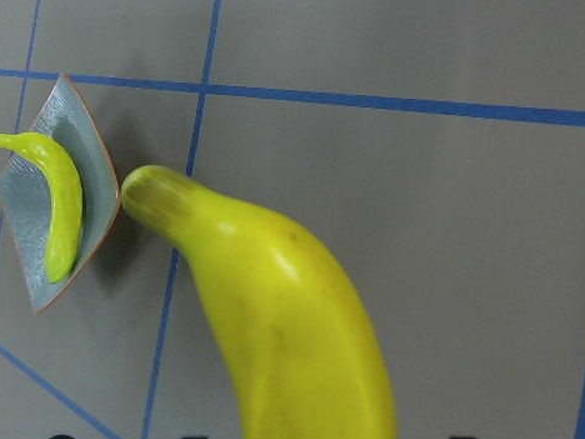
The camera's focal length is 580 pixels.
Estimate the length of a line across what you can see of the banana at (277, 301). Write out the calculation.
True span: about 5.1 cm
Opposite edges: (213, 334), (341, 269)
Span in pixels = sqrt((341 - 213)^2 + (334 - 269)^2) = 144 px
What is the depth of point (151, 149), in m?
0.657
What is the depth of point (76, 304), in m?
0.717
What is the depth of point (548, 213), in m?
0.380
